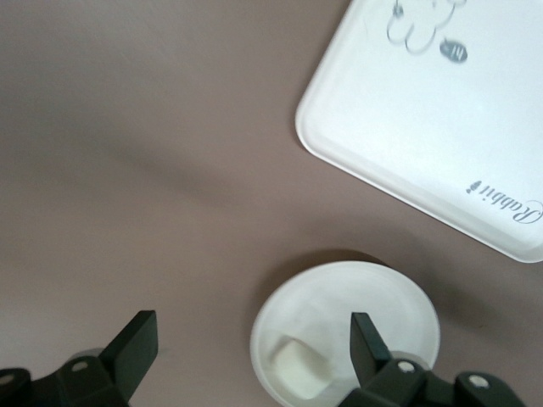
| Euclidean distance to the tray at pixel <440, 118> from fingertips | 10.3 inches. |
